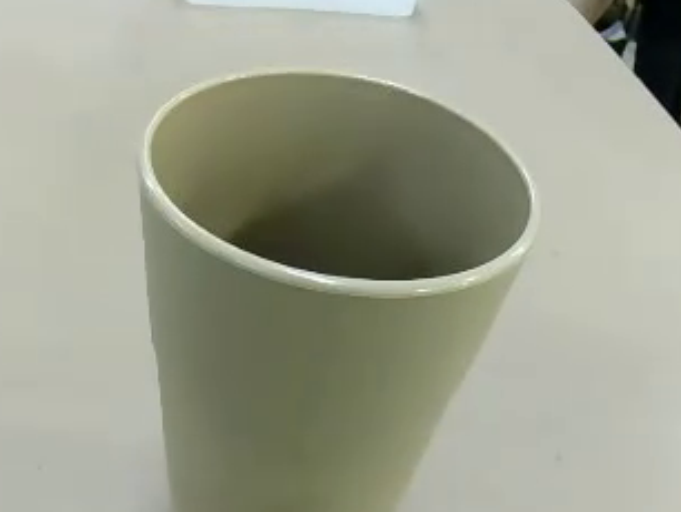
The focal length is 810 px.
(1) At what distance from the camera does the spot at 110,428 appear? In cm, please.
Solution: 29.5
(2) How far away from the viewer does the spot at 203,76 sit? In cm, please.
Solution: 53.4
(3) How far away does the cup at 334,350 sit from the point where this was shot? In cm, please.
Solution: 14.9
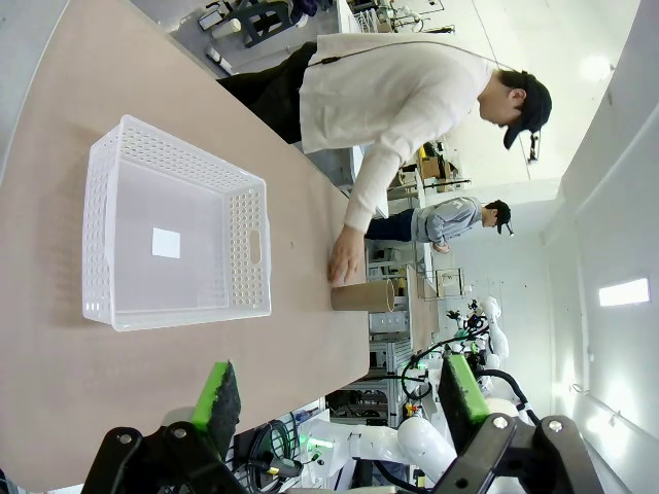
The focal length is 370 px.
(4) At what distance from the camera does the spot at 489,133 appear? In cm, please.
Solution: 371.9
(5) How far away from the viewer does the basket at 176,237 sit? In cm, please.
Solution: 48.3
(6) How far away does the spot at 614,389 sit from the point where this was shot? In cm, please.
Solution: 266.6
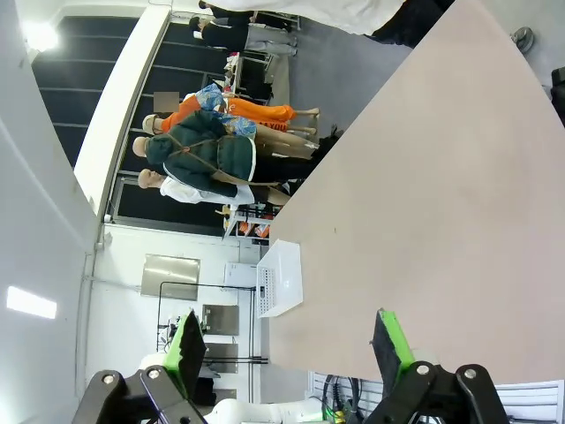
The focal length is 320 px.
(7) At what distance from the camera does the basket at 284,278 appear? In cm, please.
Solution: 104.7
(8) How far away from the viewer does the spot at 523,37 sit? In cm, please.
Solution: 83.6
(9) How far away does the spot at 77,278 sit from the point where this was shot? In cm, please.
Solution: 316.5
